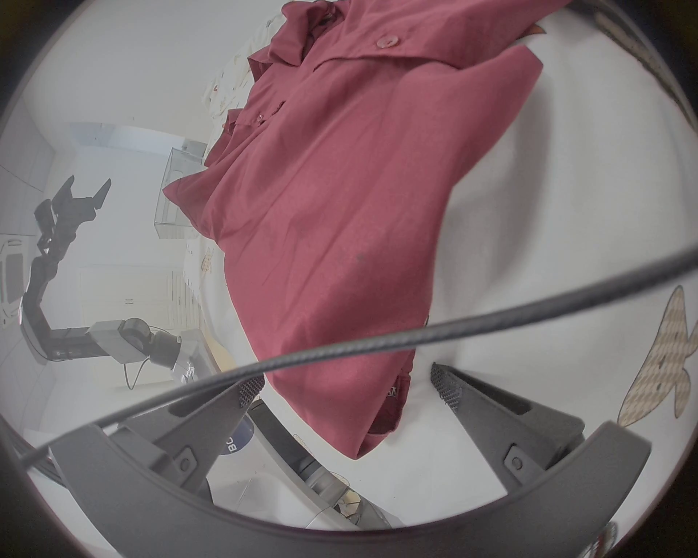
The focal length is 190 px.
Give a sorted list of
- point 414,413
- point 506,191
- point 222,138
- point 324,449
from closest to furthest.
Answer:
1. point 506,191
2. point 414,413
3. point 324,449
4. point 222,138

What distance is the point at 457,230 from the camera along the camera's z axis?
0.228 feet

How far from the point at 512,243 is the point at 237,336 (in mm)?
307

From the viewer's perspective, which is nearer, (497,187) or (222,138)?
(497,187)

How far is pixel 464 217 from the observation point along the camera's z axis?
0.067 metres

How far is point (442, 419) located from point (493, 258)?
7.5 cm

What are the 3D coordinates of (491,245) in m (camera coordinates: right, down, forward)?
(0.055, -0.013, 0.061)

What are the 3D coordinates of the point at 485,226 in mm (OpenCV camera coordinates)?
(53, -21, 62)

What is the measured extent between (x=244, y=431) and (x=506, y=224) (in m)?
0.301

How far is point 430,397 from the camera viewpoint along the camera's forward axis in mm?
76

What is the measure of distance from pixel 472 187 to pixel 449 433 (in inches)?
4.34

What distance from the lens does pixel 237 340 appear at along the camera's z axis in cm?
24.7

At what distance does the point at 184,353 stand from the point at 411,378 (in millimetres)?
501

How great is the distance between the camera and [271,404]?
7.11 inches

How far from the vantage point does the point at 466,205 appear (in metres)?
0.066

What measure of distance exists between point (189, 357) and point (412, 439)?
0.476m

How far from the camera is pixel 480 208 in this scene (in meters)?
0.063

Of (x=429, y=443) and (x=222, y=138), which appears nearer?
(x=429, y=443)

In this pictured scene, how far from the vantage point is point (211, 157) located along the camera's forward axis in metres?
0.289

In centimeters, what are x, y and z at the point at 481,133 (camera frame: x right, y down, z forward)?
(5.6, -6.2, 5.7)

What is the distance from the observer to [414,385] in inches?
3.20

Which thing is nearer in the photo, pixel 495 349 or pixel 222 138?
pixel 495 349

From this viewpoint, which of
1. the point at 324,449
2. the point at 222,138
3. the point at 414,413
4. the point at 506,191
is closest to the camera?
the point at 506,191
